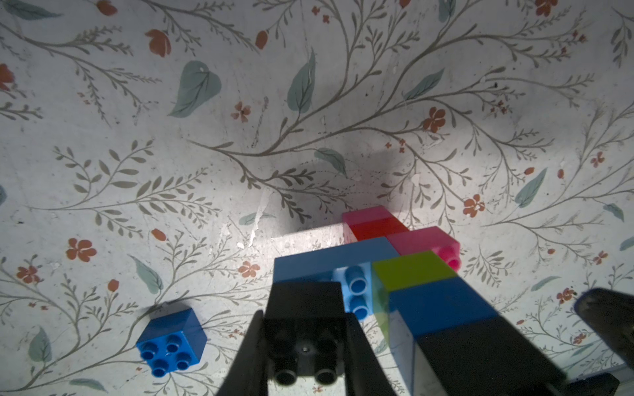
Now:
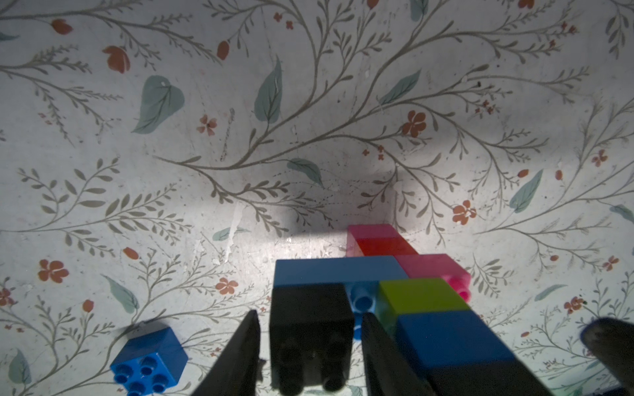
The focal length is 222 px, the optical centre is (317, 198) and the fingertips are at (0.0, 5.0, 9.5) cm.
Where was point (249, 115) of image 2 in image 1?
[282, 104]
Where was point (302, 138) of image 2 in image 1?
[330, 128]
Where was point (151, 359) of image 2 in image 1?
[176, 337]
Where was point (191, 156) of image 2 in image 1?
[223, 142]
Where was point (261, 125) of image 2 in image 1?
[293, 114]
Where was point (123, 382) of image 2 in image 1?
[148, 359]
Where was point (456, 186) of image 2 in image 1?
[468, 181]
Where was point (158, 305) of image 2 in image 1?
[182, 286]
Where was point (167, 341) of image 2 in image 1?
[189, 321]
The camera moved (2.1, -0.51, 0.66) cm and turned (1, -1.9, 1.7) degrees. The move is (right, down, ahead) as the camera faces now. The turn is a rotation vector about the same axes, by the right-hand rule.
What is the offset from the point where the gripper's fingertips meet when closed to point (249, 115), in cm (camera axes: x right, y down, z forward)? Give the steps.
In image 1: (282, 104)
Lens distortion: small
Without the rotation = (282, 104) rotated by (-1, 1.9, -1.7) degrees = (287, 110)
Disparity in x = 287 - 249 = 38 px
Pixels from centre = 287 - 317 = -30 px
Depth = (focal length * move right - pixels from centre * move ahead) / disparity = (222 * 2.1 - (-30) * 0.66) / 38 = (466.2 - (-19.8)) / 38 = 486 / 38 = 12.8 cm
Right of the camera ≈ -3.9 cm
Down from the camera ≈ -4.5 cm
From the fingertips = (right, down, depth) - fingertips = (-3.9, -4.5, 12.8) - (0.0, 5.0, 9.5) = (-3.9, -9.5, 3.3) cm
Would closing now pinch that exact spot? no
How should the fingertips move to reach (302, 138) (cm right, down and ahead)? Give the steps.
In image 1: (330, 128)
Lens distortion: small
Without the rotation = (330, 128) rotated by (-1, 1.9, -1.7) degrees = (335, 132)
Disparity in x = 335 - 302 = 33 px
Pixels from centre = 335 - 317 = 18 px
Depth = (focal length * move right - pixels from centre * move ahead) / disparity = (222 * 2.1 - 18 * 0.66) / 33 = (466.2 - 11.88) / 33 = 454.32 / 33 = 13.8 cm
Right of the camera ≈ -0.9 cm
Down from the camera ≈ -3.5 cm
From the fingertips = (right, down, depth) - fingertips = (-0.9, -3.5, 13.8) - (0.0, 5.0, 9.5) = (-0.9, -8.5, 4.3) cm
Would closing now pinch that exact spot? no
